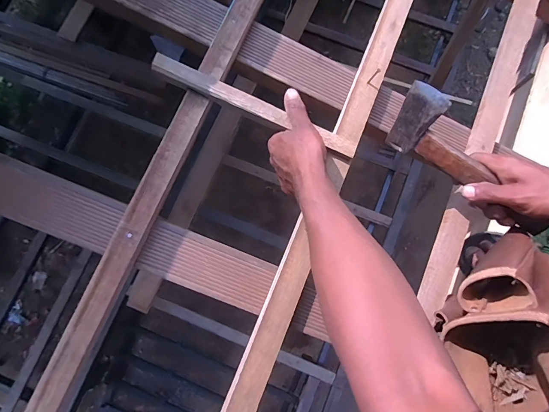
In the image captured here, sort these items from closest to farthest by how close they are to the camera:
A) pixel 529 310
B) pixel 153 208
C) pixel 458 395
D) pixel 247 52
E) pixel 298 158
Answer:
pixel 458 395
pixel 529 310
pixel 298 158
pixel 153 208
pixel 247 52

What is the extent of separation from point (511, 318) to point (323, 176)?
0.238 m

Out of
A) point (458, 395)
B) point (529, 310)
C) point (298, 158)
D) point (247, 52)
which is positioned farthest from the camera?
point (247, 52)

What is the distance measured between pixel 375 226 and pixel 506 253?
8.031ft

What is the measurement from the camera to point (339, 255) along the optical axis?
1.030ft

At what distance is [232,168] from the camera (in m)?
2.958

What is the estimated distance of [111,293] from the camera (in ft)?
1.443

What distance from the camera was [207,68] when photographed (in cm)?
48.1

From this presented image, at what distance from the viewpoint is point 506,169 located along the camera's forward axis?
38.0cm

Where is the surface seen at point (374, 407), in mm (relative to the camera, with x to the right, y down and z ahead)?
(71, 141, 235)

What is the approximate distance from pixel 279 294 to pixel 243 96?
0.265 m

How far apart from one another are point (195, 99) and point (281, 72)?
13.6cm

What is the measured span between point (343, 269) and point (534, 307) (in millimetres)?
190

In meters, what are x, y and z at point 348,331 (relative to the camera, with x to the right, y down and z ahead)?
(0.060, 0.101, 0.273)

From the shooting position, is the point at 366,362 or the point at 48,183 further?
the point at 48,183

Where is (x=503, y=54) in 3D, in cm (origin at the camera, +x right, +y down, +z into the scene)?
(37.2, -24.6, 52.5)

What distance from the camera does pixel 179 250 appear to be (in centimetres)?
47.6

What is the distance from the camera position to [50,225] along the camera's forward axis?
18.34 inches

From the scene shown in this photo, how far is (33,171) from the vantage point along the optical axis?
474mm

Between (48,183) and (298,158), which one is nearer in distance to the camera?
(298,158)

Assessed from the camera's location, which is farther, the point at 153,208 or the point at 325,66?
the point at 325,66

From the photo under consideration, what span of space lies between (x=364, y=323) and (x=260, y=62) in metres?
0.405

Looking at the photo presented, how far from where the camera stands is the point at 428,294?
1.547 ft
